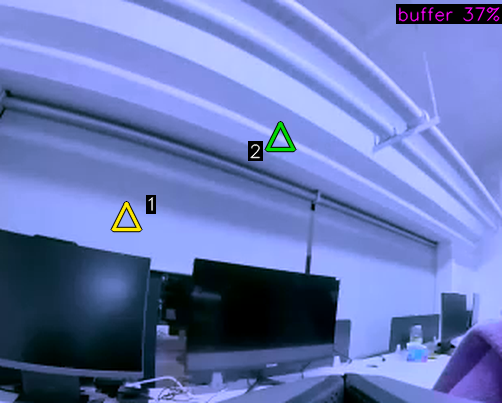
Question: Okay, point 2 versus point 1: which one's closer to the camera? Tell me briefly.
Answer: For point 2 versus point 1, closer to the camera is point 1.

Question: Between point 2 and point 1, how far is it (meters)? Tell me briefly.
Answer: A string stretched from point 1 to point 2 would measure 0.88 m.

